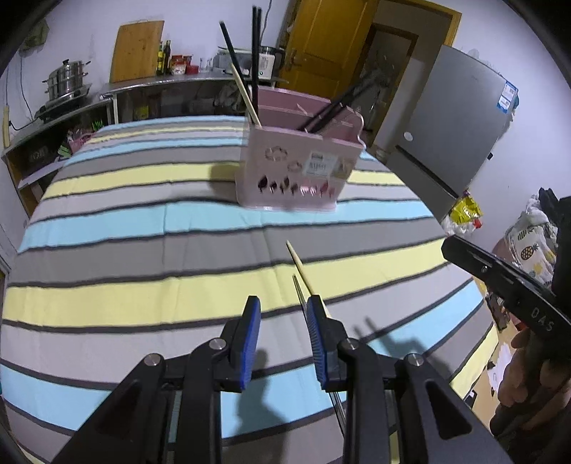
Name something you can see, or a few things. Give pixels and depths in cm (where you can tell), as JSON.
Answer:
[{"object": "steamer pot", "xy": [66, 79]}, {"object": "striped cloth", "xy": [143, 228], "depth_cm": 21.3}, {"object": "pale wooden chopstick", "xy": [299, 265], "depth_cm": 23.4}, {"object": "yellow door", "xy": [328, 43]}]

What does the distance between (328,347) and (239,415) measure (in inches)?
4.57

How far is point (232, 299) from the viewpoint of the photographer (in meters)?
0.193

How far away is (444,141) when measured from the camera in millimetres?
826

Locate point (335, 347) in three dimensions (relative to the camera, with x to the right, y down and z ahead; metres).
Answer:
(0.021, 0.039, 0.077)

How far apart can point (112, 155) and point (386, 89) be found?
4395 millimetres

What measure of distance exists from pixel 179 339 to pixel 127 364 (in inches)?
2.15

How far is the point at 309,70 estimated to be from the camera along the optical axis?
1305 mm

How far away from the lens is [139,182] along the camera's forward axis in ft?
0.845

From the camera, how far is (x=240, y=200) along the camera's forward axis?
0.900 ft

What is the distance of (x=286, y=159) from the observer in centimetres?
23.6

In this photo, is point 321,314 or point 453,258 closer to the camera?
point 321,314

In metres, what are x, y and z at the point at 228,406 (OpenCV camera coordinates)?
(-0.041, 0.123, 0.131)

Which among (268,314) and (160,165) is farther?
(160,165)

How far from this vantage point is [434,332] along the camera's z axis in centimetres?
21.4

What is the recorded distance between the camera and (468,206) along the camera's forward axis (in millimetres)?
986

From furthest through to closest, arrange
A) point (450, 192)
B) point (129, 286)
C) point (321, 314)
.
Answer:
point (450, 192) → point (129, 286) → point (321, 314)

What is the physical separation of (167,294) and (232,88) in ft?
5.491
